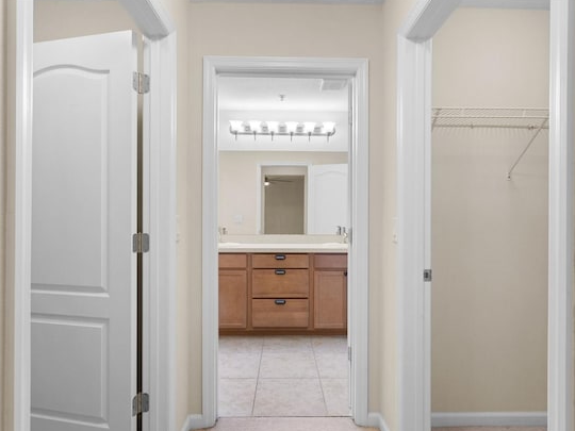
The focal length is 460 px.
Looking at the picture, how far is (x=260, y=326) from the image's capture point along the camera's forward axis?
4.24 metres

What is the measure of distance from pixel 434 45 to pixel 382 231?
42.1 inches

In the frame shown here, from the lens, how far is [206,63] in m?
2.51

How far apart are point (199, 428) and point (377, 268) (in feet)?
4.30

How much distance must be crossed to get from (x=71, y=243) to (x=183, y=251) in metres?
0.55

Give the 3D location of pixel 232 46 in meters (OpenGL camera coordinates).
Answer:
(-0.30, 0.93, -2.54)

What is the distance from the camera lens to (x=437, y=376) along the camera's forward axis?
257 cm

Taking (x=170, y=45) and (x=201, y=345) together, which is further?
(x=201, y=345)

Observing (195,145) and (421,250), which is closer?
(421,250)

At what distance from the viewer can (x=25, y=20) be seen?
901 millimetres

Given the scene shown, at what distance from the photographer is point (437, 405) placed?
101 inches

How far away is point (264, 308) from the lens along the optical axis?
4.23m

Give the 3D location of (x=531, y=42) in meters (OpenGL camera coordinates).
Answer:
(1.36, 0.96, -2.55)

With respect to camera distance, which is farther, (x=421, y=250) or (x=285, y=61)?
(x=285, y=61)

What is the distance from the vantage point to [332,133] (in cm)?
454

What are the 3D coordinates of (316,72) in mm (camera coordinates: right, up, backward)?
(165, 802, -2590)

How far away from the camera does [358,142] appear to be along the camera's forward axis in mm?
2521

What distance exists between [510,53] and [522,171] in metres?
0.66

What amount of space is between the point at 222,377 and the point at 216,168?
5.32 feet

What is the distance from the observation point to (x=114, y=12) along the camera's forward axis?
250cm

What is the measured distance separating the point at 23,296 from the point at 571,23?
1158 millimetres
